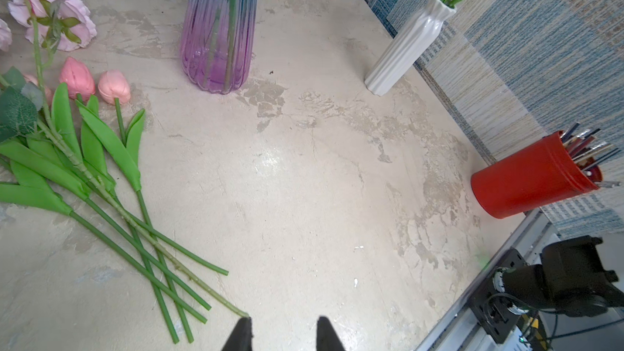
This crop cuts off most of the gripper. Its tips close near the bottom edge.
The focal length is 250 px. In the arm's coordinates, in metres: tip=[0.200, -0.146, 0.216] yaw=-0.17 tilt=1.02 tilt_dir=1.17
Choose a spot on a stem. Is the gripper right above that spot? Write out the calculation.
Stem: pixel (85, 222)
Where the gripper would land: (220, 335)
Offset right in the picture ≈ -0.150 m
Offset up in the picture ≈ 0.095 m
Picture right, in the arm's axes = (cos(yaw), sin(yaw)) = (cos(-0.17), sin(-0.17)) = (0.986, -0.169)
Picture up, in the arm's axes = (-sin(yaw), cos(yaw)) = (0.169, 0.986)
Move = offset right × picture right + offset up × picture up = -0.150 × (0.986, -0.169) + 0.095 × (0.169, 0.986) = (-0.132, 0.119) m
New position = tip + move = (0.200, -0.146) + (-0.132, 0.119) = (0.068, -0.027) m
Length of the move = √((-0.132)² + 0.119²) = 0.178 m
Lined up (within 0.02 m)? 0.178 ≥ 0.02, so no
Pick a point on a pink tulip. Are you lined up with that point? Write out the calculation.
Pink tulip: pixel (114, 87)
Where the gripper would land: (220, 335)
Offset right in the picture ≈ -0.164 m
Offset up in the picture ≈ 0.251 m
Picture right, in the arm's axes = (cos(yaw), sin(yaw)) = (cos(-0.17), sin(-0.17)) = (0.986, -0.169)
Picture up, in the arm's axes = (-sin(yaw), cos(yaw)) = (0.169, 0.986)
Move = offset right × picture right + offset up × picture up = -0.164 × (0.986, -0.169) + 0.251 × (0.169, 0.986) = (-0.119, 0.275) m
New position = tip + move = (0.200, -0.146) + (-0.119, 0.275) = (0.081, 0.129) m
Length of the move = √((-0.119)² + 0.275²) = 0.300 m
Lined up (within 0.02 m)? 0.300 ≥ 0.02, so no
